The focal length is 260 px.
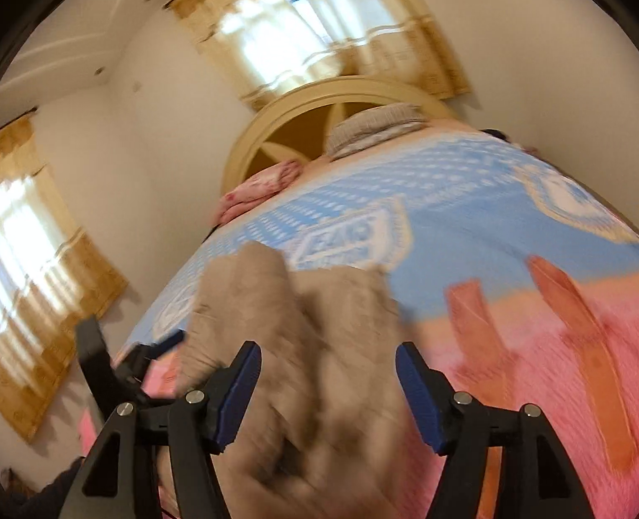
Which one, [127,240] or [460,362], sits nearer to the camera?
[460,362]

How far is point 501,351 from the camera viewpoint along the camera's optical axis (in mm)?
195

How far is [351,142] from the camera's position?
1351mm

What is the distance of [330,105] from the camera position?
1.475 m

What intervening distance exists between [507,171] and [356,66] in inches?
54.57

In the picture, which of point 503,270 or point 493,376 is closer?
point 493,376

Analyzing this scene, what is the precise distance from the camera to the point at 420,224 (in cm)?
45.5

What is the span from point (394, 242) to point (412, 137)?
0.876 m

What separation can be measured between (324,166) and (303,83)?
700mm

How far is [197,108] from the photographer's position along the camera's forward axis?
1663 millimetres

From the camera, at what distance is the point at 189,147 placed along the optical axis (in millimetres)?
1871

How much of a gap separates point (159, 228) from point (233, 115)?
3.840ft

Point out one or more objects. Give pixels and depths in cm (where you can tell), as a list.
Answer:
- bedspread (471, 208): 40.8 cm
- jacket (291, 325)

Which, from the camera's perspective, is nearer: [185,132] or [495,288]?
[495,288]

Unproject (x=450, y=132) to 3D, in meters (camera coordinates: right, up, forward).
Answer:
(0.542, 0.547, 0.889)

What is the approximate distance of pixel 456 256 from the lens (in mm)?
341

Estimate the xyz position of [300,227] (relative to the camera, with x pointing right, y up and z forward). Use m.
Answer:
(-0.057, 0.092, 0.746)

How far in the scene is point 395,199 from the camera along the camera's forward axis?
0.593 meters
